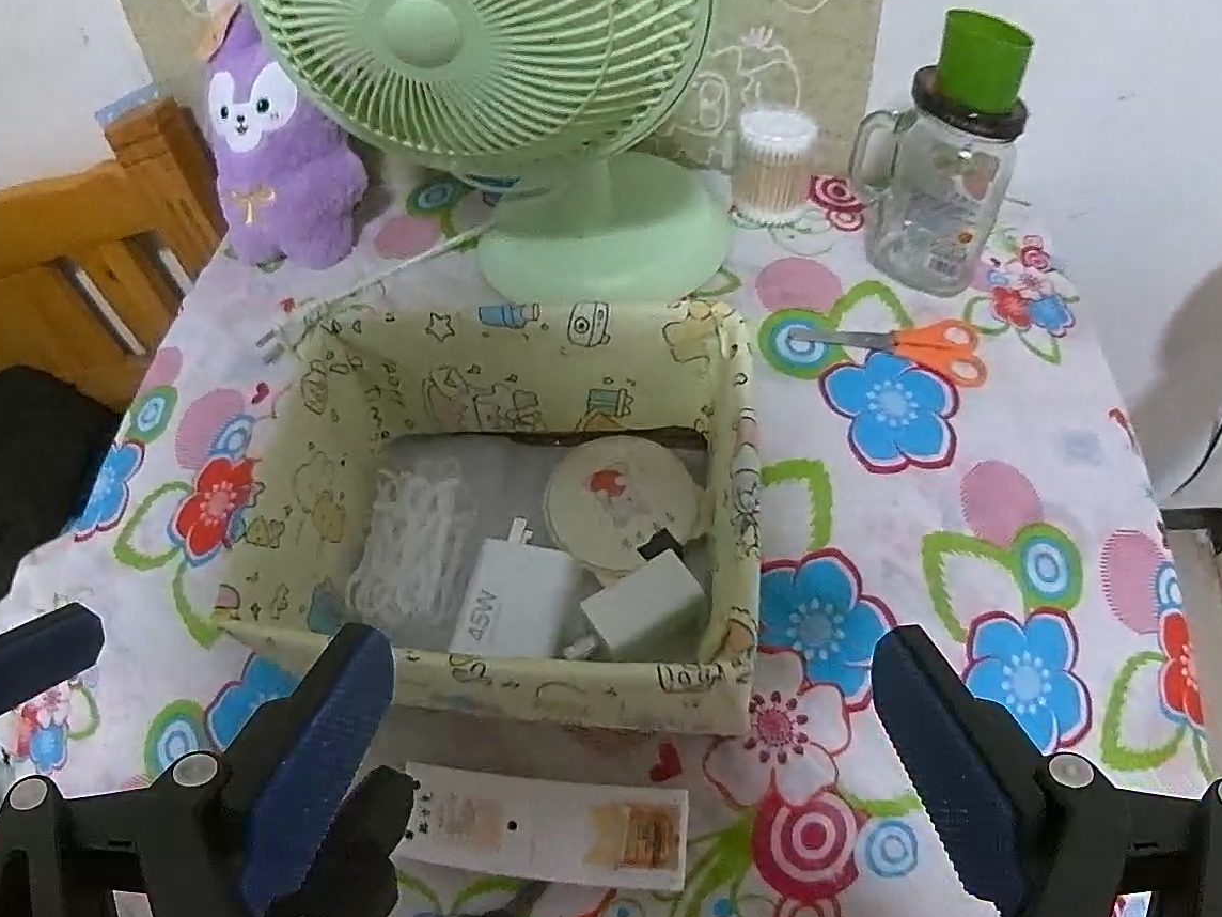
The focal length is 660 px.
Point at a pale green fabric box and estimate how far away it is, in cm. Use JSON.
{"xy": [702, 684], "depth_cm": 18.9}
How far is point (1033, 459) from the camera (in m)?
0.332
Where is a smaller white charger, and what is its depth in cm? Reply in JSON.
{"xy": [642, 603], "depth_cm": 25.7}
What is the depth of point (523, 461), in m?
0.338
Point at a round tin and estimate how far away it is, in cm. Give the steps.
Location: (621, 496)
Opposite edges: (553, 539), (683, 463)
Apparent span = sqrt((683 - 553)^2 + (539 - 463)^2) = 151 px
True span ≈ 7.3 cm
Depth = focal length * true span / apparent span = 660 * 7.3 / 151 = 31.9 cm
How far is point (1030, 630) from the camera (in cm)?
28.0
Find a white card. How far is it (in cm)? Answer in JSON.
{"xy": [550, 824], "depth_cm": 23.4}
